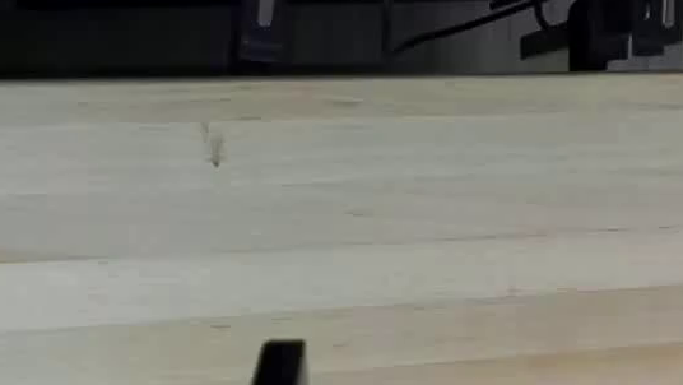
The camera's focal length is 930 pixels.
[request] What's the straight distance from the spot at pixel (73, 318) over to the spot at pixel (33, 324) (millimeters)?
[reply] About 20 millimeters.
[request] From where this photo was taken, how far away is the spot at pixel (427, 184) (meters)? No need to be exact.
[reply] About 0.51 meters.
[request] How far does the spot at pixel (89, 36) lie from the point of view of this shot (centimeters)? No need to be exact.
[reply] About 107 centimeters.
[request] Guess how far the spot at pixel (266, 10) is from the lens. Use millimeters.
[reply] About 438 millimeters.
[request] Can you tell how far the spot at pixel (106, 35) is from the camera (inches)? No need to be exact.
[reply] About 42 inches.
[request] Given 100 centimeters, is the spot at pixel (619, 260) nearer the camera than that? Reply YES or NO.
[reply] YES.
